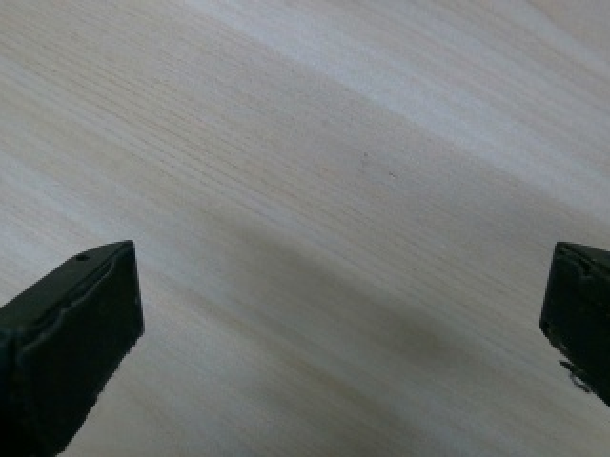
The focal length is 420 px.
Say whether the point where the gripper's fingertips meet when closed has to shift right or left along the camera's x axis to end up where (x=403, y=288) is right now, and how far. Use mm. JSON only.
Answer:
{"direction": "right", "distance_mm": 22}

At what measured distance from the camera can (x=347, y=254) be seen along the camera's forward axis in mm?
129

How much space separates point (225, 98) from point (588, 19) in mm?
118

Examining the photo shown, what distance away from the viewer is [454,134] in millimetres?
130

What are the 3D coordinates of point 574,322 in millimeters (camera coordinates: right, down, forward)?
(51, 18, 77)

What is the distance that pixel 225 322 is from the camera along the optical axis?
0.425ft

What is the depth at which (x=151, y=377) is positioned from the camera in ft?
0.424

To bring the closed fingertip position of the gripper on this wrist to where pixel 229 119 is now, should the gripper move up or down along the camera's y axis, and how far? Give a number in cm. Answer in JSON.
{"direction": "up", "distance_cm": 4.2}

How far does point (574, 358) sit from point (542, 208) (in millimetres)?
62

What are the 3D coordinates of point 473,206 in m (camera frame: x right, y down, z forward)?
(0.052, -0.007, 0.128)

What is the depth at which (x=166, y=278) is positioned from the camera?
13.1 cm

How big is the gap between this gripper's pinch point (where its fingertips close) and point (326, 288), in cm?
2.0

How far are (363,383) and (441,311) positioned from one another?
33mm

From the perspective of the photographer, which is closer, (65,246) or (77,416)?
(77,416)

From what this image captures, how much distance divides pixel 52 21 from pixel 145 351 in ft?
0.378

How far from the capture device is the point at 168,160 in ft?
0.439

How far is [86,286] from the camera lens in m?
0.069

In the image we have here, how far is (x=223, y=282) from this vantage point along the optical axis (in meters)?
0.130

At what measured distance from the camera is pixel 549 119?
12.9cm

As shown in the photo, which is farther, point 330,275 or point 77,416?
point 330,275

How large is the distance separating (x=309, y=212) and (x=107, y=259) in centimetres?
6.8

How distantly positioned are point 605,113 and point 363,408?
11.8cm

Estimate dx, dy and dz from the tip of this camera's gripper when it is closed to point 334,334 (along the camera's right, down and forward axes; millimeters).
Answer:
(0, 26, 15)

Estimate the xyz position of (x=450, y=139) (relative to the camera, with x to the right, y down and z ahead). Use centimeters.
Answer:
(4.6, -2.8, 13.0)

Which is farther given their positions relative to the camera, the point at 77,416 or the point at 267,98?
the point at 267,98
